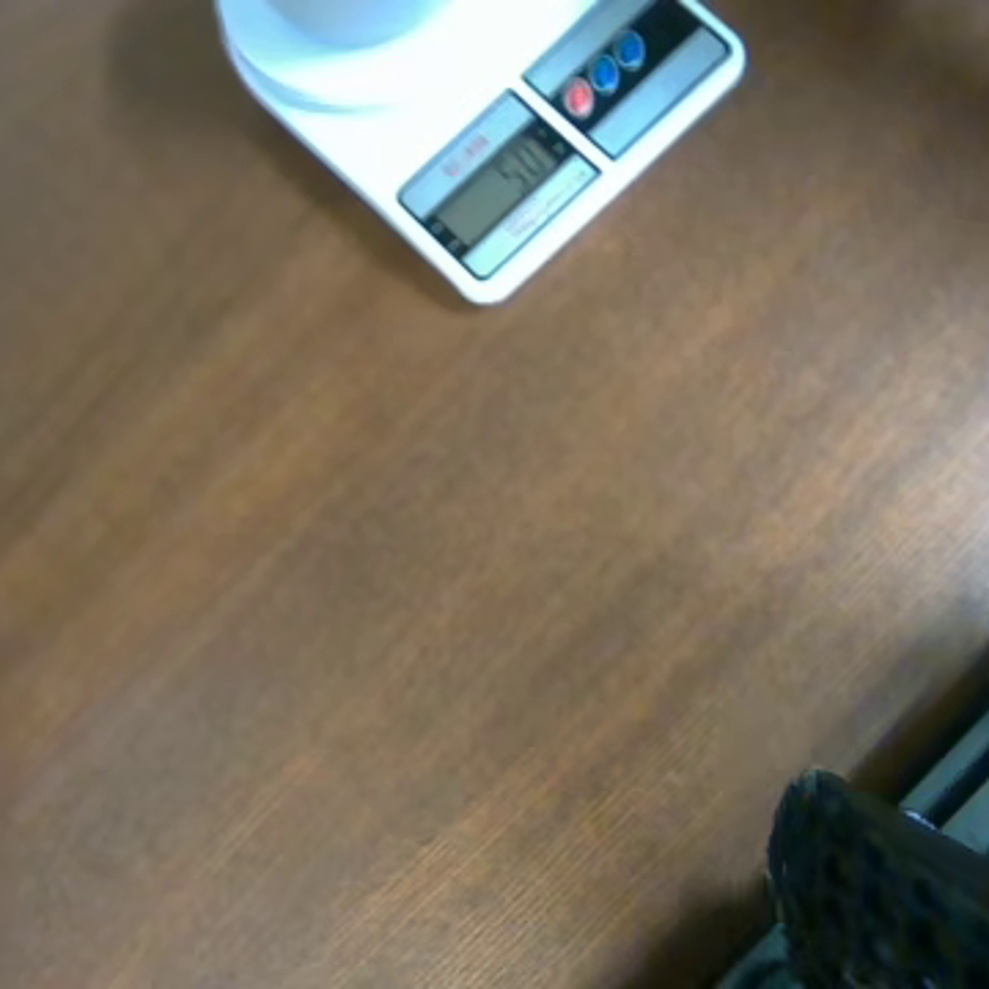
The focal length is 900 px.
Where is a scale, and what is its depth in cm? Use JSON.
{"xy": [490, 111], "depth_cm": 37.4}
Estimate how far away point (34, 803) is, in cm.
37.6
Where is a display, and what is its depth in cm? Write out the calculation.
Pixel: (526, 160)
Endpoints: (451, 230), (547, 143)
Size in the image = √((547 − 451)² + (230 − 143)²) = 130 px
Physical size ≈ 5.4 cm
Depth = focal length × physical size / size in the image = 900 × 5.4 / 130 = 37.4 cm
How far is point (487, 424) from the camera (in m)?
0.369
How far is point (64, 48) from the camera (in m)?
0.460
